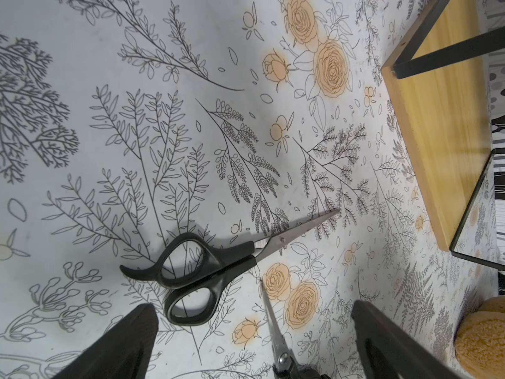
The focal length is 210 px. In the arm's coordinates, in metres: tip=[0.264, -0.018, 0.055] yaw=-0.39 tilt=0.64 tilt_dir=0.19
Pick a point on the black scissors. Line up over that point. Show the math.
Black scissors: at (224, 263)
Going straight down, the gripper lands at: (215, 273)
Error right in the picture: about 0.006 m
Error up in the picture: about 0.005 m
Picture right, in the arm's axes = (cos(yaw), sin(yaw)) = (cos(-0.39), sin(-0.39)) = (0.925, -0.380)
Picture up, in the arm's axes = (-sin(yaw), cos(yaw)) = (0.380, 0.925)
Move = error right * picture right + error up * picture up = 0.006 * (0.925, -0.380) + 0.005 * (0.380, 0.925) = (0.007, 0.002) m
New position = tip + move = (0.264, -0.018) + (0.007, 0.002) = (0.271, -0.016) m
Length of the move = sqrt(0.007^2 + 0.002^2) = 0.007 m
Lined up already (within 0.02 m)? 0.007 < 0.02, so yes
